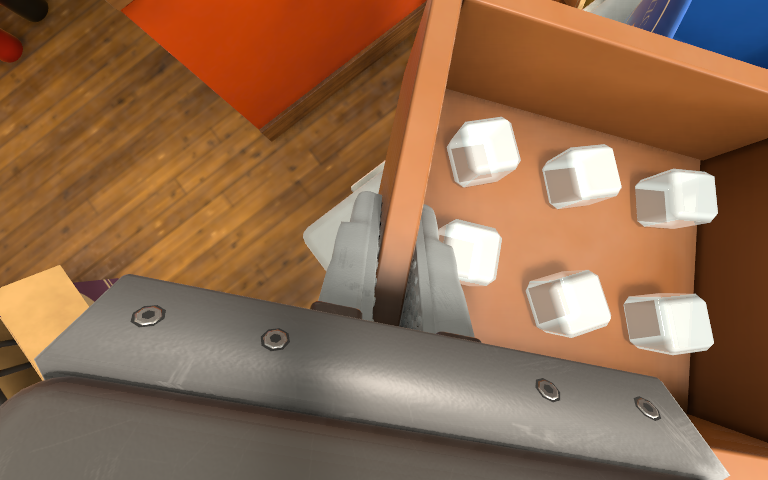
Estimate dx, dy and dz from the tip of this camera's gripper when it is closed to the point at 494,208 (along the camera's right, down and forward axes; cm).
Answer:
(5.6, -0.7, 3.1)

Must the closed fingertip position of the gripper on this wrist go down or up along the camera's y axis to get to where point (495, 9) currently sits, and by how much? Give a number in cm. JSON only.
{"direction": "up", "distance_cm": 8.0}

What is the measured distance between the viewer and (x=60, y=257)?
1303mm

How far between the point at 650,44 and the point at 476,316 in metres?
0.139

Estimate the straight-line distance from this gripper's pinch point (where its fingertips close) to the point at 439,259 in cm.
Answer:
4.5

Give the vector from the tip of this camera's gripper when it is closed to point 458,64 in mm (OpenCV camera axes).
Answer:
(33, -76, 15)

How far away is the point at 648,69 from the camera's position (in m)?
0.147

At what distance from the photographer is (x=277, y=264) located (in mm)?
1266

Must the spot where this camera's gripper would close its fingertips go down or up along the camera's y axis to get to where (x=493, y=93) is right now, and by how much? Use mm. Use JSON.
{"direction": "up", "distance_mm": 69}

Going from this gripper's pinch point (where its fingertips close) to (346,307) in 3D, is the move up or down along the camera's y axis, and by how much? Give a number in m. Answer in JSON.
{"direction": "down", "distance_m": 0.026}

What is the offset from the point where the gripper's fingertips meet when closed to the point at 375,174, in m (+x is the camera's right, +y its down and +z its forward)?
(-0.014, -0.071, 0.271)

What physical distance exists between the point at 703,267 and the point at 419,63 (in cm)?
19.8

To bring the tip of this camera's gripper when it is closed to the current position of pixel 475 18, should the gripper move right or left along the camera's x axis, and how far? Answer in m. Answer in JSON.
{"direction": "right", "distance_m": 0.034}

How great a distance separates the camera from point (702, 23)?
1.174ft

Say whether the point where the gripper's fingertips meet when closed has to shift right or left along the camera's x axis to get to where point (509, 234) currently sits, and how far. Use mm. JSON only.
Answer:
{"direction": "right", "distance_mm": 64}

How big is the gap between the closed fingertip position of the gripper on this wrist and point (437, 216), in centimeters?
3.6

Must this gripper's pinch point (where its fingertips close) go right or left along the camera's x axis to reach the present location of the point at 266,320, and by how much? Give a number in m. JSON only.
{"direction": "left", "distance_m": 0.024}

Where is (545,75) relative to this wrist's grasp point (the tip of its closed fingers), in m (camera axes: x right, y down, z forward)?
(0.074, -0.069, 0.011)

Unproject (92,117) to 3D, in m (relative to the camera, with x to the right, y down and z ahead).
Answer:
(-1.125, -0.473, 1.314)
